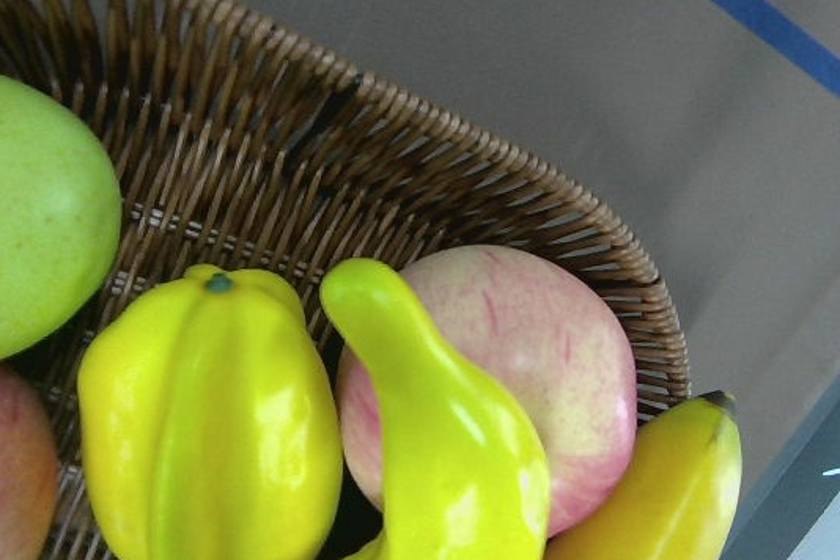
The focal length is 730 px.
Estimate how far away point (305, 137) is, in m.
0.204
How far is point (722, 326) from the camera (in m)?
0.279
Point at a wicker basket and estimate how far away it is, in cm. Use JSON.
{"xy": [261, 153], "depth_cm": 21.4}
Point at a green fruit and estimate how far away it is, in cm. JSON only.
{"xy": [21, 192], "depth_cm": 15.6}
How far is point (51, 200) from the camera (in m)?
0.161
